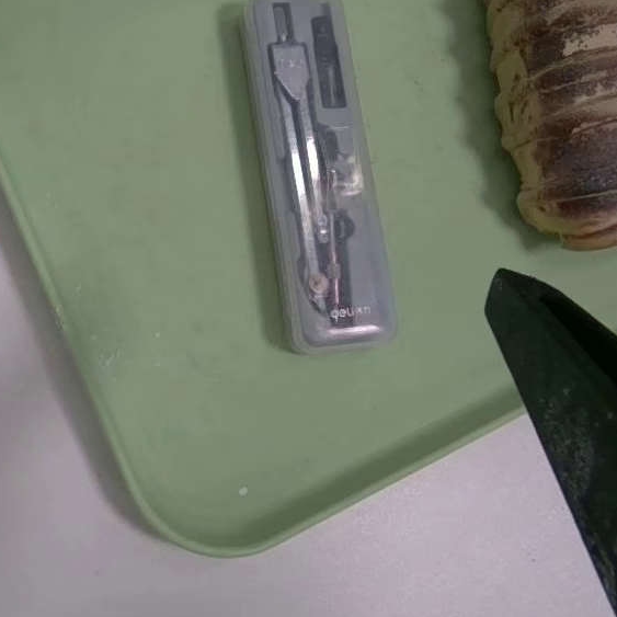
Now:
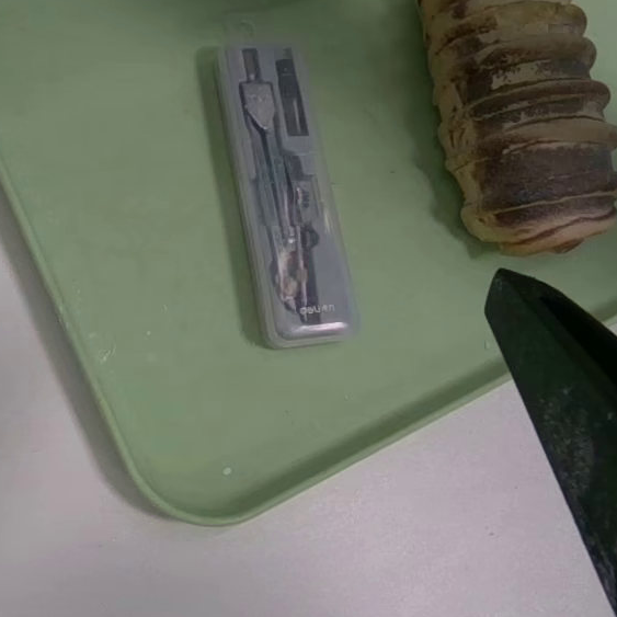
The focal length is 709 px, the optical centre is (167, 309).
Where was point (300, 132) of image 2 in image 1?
[337, 103]
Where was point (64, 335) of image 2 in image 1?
[61, 337]
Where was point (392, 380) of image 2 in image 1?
[431, 390]
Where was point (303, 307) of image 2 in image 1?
[334, 308]
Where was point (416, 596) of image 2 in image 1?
out of view
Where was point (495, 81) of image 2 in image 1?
[568, 46]
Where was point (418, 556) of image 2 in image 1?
[451, 585]
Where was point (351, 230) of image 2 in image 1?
[390, 217]
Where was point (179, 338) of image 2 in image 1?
[192, 341]
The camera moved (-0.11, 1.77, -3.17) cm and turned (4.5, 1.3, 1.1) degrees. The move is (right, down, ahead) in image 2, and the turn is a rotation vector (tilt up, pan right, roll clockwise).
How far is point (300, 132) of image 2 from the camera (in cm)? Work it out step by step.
Match in image 1: (337, 103)
Lens distortion: small
Without the rotation = (337, 103) rotated by (-4.5, -1.3, -1.1) degrees = (314, 160)
Parallax in y = 160 - 132 = 28 px
Pixels from centre = 160 - 309 = -149 px
Depth = (focal length * move down - pixels from centre * move ahead) / parallax = (709 * 1.77 - (-149) * (-3.17)) / 28 = (1254.93 - 472.33) / 28 = 782.6 / 28 = 27.9 cm
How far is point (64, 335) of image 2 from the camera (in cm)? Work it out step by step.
Match in image 1: (61, 337)
Lens distortion: small
Without the rotation = (61, 337) rotated by (-4.5, -1.3, -1.1) degrees = (45, 395)
Parallax in y = 395 - 335 = 60 px
Pixels from centre = 395 - 309 = 86 px
Depth = (focal length * move down - pixels from centre * move ahead) / parallax = (709 * 1.77 - 86 * (-3.17)) / 60 = (1254.93 - (-272.62)) / 60 = 1527.55 / 60 = 25.5 cm
